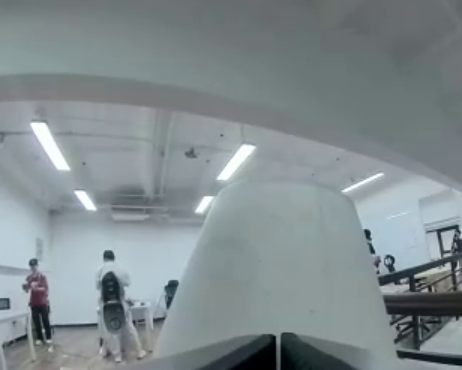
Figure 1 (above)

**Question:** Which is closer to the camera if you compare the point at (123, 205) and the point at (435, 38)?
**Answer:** point at (435, 38)

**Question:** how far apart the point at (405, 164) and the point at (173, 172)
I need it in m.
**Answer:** 5.00

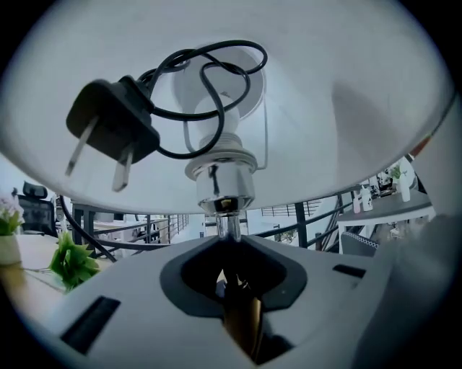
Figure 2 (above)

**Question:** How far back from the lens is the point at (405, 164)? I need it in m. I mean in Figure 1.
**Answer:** 2.29

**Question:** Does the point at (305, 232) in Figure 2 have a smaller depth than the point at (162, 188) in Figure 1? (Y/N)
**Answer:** Y

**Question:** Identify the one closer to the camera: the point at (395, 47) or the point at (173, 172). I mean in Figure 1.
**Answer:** point at (395, 47)

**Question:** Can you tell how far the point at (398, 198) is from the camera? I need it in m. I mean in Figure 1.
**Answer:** 4.90

